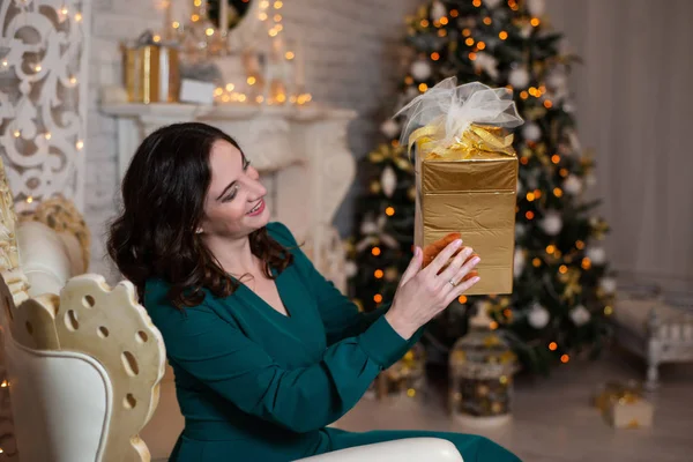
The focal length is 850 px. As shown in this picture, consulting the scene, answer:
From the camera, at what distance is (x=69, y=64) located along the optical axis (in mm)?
2436

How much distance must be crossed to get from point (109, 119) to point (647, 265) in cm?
352

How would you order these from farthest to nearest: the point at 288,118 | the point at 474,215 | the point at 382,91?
the point at 382,91 → the point at 288,118 → the point at 474,215

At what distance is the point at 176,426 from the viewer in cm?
204

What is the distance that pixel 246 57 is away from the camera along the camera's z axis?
3480mm

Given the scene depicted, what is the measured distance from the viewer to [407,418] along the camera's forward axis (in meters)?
3.57

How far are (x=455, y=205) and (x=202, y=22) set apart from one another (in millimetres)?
2034

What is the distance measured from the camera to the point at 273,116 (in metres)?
3.31

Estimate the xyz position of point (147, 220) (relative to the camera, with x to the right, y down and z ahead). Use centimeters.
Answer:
(-37, -2, 159)

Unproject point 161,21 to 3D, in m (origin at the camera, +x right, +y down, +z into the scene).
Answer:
(-0.69, -0.78, 3.15)

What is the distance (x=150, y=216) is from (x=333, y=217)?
2.86 m

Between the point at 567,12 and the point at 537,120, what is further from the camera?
the point at 567,12

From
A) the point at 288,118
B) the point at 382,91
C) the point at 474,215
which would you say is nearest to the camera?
the point at 474,215

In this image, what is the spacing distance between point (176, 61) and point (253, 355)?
1.67 metres

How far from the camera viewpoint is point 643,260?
5.18 metres

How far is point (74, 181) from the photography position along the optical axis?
98.5 inches

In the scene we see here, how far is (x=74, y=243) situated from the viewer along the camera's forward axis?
6.77 ft

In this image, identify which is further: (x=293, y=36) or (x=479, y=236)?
(x=293, y=36)

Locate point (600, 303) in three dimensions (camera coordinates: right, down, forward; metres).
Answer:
(1.21, 0.34, 4.04)

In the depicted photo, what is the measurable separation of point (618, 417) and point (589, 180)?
45.1 inches

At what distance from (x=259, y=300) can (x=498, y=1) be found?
102 inches

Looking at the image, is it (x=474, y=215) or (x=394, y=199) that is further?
(x=394, y=199)

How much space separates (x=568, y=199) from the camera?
396cm
